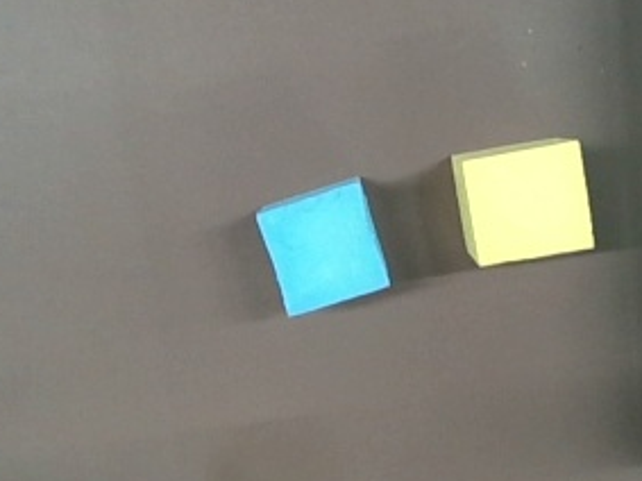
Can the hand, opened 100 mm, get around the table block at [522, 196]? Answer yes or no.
Yes.

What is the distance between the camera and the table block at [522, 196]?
476 mm.

